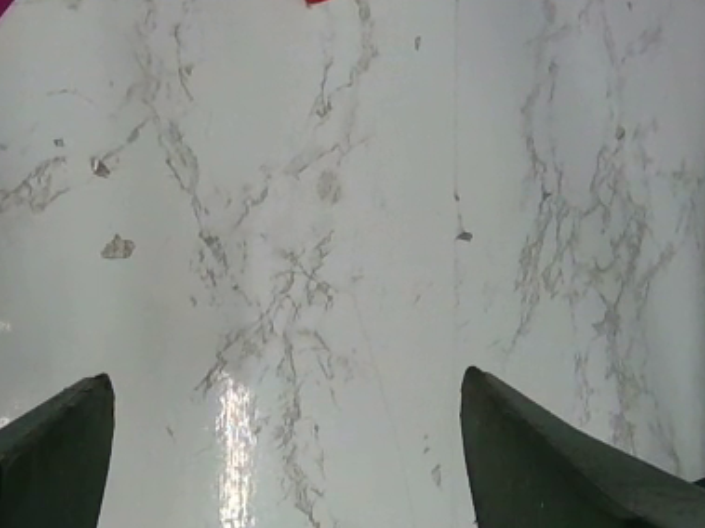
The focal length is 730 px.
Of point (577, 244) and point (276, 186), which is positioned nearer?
point (276, 186)

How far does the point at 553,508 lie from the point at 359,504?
20.8cm

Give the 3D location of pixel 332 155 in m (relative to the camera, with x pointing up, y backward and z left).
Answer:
(0.042, -0.287, 0.008)

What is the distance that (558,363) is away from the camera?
401mm

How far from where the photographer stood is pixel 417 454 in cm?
31.7

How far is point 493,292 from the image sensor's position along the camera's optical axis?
1.181 feet

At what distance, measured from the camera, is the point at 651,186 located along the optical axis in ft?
1.598

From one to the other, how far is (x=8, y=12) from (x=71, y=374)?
0.344 ft

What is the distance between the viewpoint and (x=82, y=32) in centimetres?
21.6

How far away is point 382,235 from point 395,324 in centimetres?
3.8

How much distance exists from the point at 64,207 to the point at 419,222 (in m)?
0.160

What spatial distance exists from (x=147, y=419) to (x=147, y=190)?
73mm

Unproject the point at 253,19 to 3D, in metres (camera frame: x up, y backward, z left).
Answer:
(0.087, -0.262, 0.035)

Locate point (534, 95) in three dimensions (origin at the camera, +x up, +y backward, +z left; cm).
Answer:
(8.7, -39.0, -9.3)

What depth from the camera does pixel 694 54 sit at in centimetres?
54.0

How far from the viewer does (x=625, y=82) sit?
464 millimetres

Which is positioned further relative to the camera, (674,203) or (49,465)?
(674,203)

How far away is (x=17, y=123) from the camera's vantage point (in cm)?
20.1

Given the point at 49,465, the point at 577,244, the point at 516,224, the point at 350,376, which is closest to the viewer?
the point at 49,465

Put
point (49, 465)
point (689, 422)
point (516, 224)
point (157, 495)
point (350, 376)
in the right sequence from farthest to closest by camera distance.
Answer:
point (689, 422), point (516, 224), point (350, 376), point (157, 495), point (49, 465)

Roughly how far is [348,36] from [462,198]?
3.69 inches

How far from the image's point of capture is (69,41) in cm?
21.3

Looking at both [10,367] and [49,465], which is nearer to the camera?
[49,465]
